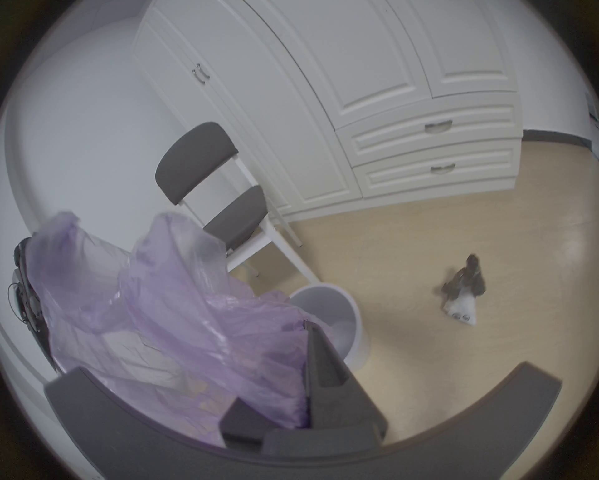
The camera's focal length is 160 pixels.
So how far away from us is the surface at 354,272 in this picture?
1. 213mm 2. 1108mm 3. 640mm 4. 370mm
3
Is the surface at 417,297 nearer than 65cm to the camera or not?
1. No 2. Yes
2
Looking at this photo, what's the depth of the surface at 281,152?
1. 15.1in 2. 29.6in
2
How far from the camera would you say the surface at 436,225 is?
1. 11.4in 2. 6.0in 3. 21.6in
3
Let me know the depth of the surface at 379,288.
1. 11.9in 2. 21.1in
2
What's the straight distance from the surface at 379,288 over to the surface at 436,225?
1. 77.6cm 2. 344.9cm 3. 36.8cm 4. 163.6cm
3
